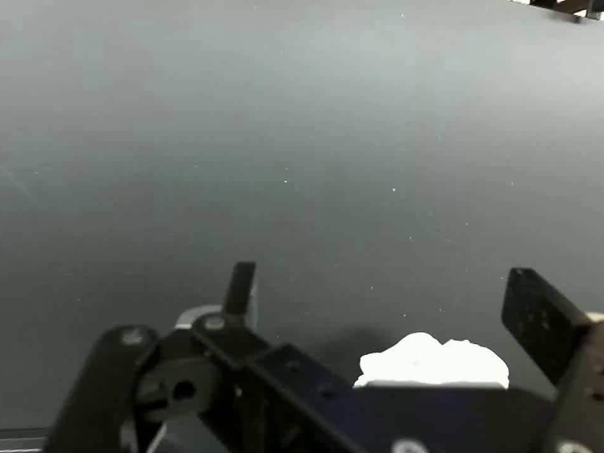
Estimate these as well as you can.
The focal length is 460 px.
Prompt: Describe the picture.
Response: A black robotic gripper is seen over a dark, lightly speckled surface, with a bright white, overexposed lump partly hidden behind it.

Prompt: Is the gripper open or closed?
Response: Open

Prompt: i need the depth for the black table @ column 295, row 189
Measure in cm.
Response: 49

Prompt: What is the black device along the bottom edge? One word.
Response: Gripper

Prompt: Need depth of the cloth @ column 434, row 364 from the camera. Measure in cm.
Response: 45

